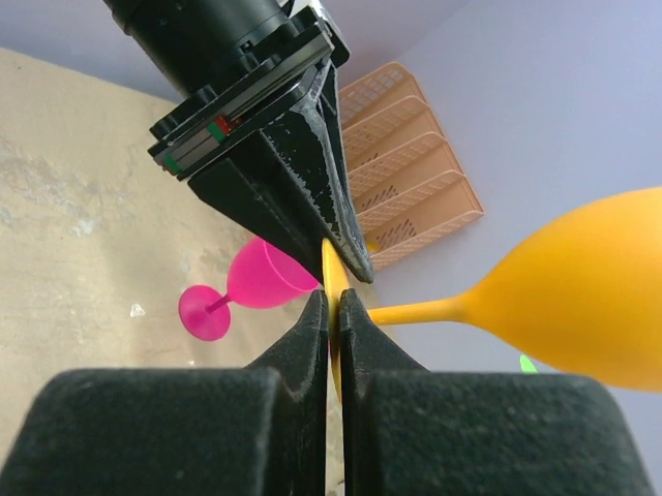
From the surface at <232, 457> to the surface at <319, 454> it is 3.5 centimetres.
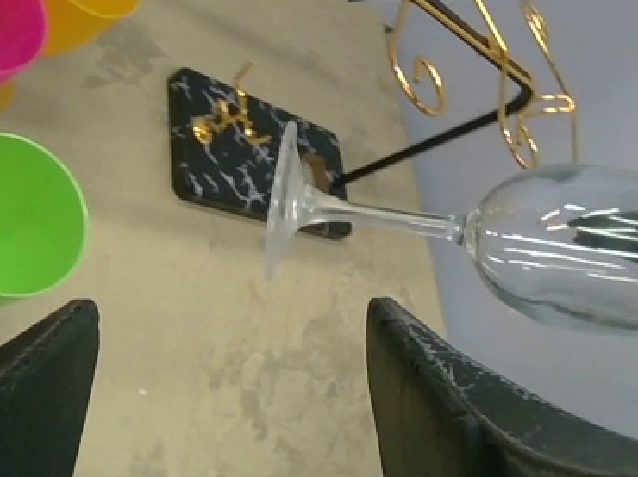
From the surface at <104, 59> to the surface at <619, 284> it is 49.9 centimetres.
